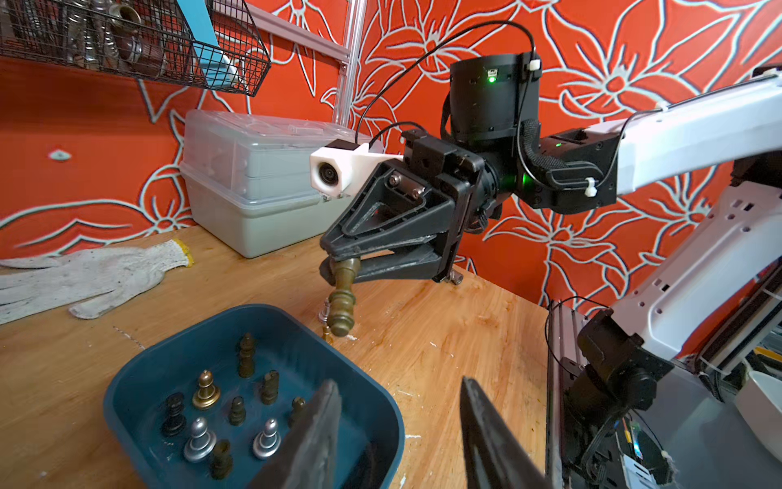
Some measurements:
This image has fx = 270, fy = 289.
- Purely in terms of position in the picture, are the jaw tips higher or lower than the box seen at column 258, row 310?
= lower
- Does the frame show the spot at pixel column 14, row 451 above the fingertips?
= no
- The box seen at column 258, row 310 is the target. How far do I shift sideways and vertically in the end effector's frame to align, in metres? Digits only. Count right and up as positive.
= -0.171, -0.143
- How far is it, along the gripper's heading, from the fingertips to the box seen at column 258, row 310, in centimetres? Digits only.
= 20.4
